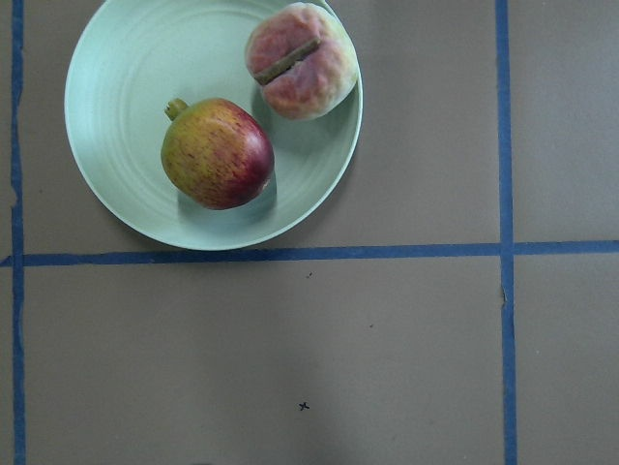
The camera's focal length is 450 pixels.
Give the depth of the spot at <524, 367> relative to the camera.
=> The camera is 36 cm from the spot at <524, 367>.
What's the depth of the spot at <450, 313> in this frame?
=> The spot at <450, 313> sits about 36 cm away.
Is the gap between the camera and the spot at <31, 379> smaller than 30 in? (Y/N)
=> Y
